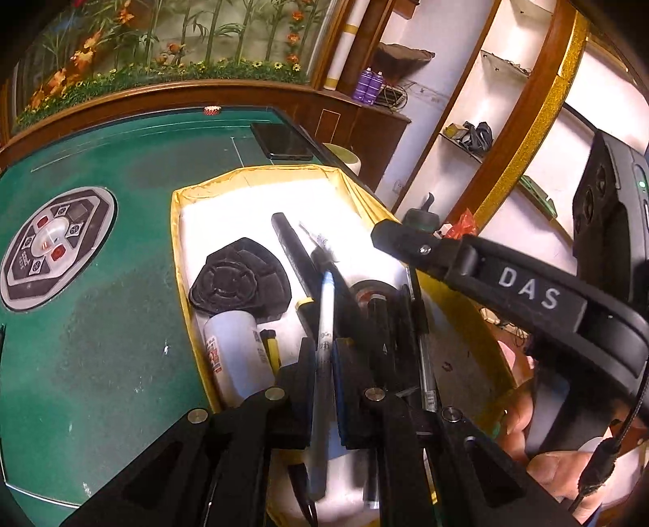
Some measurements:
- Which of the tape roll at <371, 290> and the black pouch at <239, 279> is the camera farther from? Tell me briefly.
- That would be the tape roll.
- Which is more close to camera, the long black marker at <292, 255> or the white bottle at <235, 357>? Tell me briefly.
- The closer one is the white bottle.
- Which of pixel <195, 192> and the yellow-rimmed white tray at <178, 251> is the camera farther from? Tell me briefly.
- Pixel <195, 192> is the more distant one.
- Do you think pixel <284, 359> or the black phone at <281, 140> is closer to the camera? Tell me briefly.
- Pixel <284, 359> is closer to the camera.
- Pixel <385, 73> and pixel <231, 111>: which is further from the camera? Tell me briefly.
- Pixel <385, 73> is more distant.
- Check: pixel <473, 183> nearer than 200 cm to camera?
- Yes
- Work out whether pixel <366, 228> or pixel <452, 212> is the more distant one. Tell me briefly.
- Probably pixel <452, 212>.
